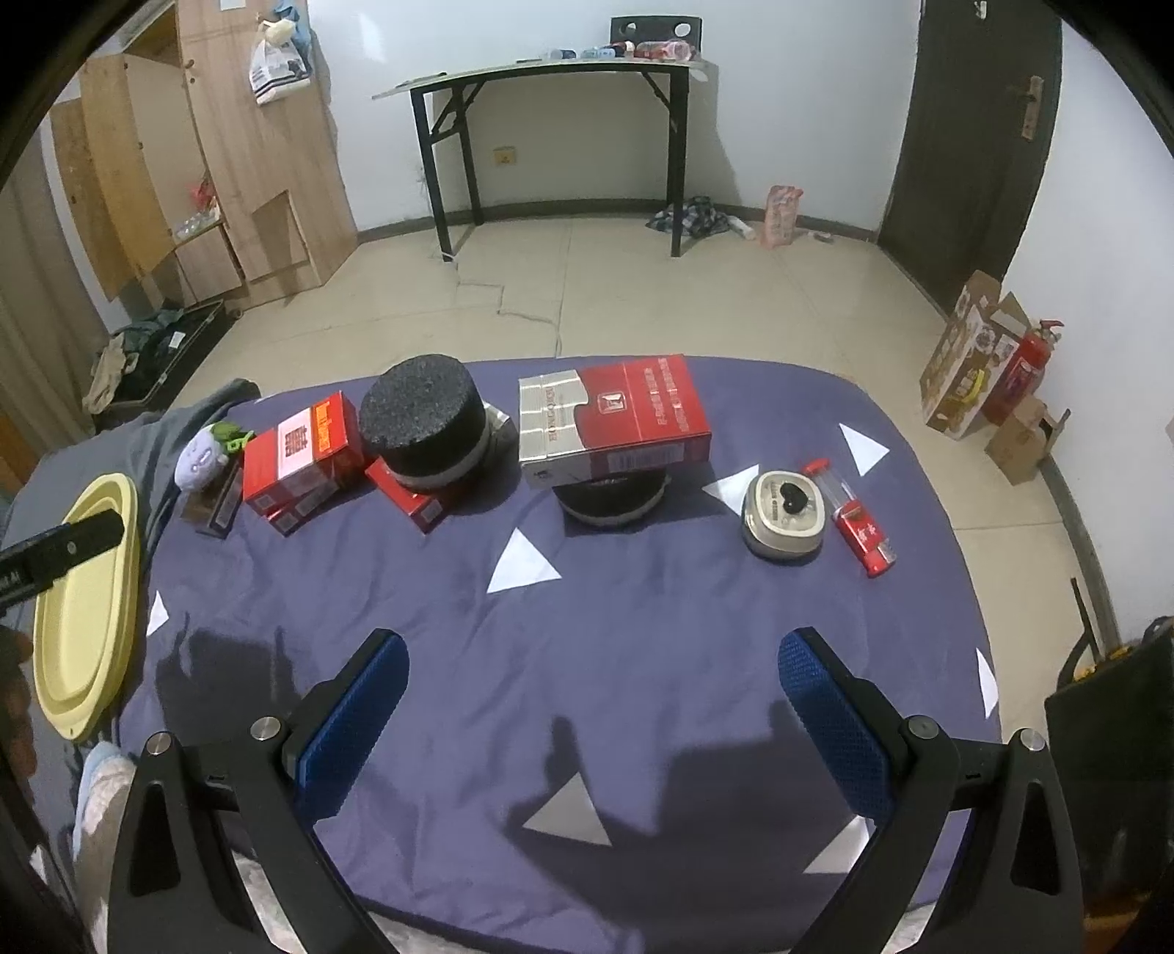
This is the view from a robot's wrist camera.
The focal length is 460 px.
1. How long is it, the red pack at pixel x=633, y=415?
88 millimetres
2. Say the depth of the purple sheet at pixel x=629, y=674.
227 millimetres
